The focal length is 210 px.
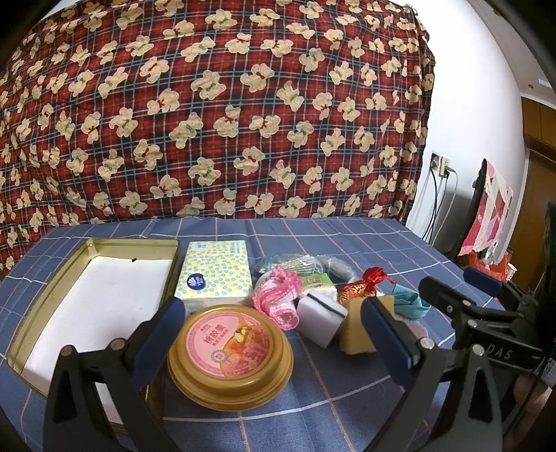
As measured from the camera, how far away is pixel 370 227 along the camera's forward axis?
0.60 meters

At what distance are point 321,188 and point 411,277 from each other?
1.134ft

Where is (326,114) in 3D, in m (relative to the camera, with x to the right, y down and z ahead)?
(0.143, -0.323, 0.479)

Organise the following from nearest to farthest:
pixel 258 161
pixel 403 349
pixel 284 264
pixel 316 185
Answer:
pixel 403 349
pixel 284 264
pixel 258 161
pixel 316 185

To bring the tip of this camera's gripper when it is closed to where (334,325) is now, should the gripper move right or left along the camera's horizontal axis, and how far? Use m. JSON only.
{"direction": "right", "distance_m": 0.066}

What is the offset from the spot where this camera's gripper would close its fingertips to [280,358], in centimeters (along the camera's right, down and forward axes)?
(0.8, 7.0, 3.2)

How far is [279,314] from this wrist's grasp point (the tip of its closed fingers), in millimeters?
99

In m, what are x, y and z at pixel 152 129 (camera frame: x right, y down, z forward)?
(-0.263, -0.238, 0.370)

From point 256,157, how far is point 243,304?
1.220 ft

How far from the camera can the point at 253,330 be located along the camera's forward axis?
18.5 cm

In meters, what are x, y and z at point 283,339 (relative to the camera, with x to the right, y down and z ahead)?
(0.011, 0.095, 0.182)

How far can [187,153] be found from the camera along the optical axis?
431 mm

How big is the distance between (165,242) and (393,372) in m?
0.34

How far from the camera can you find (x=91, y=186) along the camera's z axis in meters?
0.38

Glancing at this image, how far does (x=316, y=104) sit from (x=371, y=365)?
55.4cm

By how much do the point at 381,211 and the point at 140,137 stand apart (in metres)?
0.77

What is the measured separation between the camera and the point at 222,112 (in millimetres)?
404

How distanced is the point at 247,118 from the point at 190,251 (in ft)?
1.09

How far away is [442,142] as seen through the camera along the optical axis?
24.63 inches

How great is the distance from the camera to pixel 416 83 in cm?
45.4

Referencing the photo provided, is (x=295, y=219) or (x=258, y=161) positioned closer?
(x=258, y=161)

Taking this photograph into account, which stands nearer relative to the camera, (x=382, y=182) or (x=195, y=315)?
(x=195, y=315)

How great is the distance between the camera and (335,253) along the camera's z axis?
439 mm

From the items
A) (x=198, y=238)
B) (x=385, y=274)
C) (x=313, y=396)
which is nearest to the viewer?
(x=313, y=396)

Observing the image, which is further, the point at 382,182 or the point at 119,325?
the point at 382,182

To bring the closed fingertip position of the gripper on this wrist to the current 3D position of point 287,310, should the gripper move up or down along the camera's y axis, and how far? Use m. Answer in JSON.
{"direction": "down", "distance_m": 0.042}

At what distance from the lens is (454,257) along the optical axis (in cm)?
72.4
